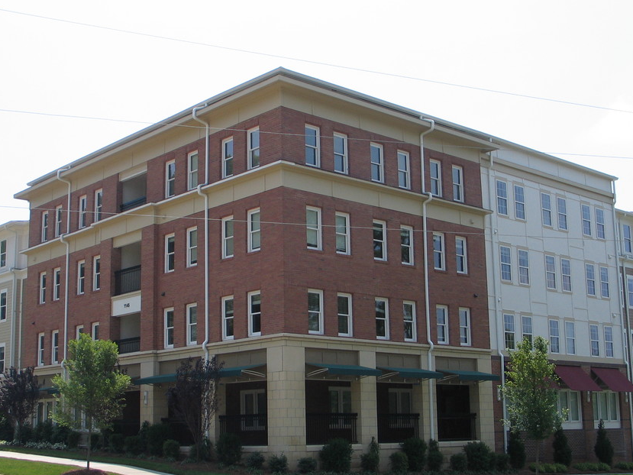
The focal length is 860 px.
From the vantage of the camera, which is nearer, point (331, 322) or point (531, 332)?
point (331, 322)

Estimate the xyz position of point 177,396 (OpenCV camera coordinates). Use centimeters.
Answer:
(-501, 573, 3073)

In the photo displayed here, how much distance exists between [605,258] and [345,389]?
803 inches

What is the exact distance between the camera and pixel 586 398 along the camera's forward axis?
44214mm

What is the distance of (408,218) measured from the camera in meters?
36.6

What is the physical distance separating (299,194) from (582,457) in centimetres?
2203

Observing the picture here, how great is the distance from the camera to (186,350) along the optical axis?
35.0 m

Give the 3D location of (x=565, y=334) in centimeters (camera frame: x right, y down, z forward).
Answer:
(1295, 503, 4463)

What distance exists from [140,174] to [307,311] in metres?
13.2

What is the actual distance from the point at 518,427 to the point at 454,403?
8.91 meters

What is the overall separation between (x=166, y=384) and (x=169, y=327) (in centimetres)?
243

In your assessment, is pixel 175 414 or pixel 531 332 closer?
pixel 175 414

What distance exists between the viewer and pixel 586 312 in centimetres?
4617

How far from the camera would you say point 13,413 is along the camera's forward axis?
131ft

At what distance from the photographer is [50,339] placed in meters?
44.5

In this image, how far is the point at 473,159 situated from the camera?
40.6 metres

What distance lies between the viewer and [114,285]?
40388mm

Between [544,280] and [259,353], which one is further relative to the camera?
[544,280]

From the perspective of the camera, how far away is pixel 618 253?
50.3 metres

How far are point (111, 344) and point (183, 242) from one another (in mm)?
8076

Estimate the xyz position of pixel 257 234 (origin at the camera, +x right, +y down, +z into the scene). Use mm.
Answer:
(-2253, -102, 32873)
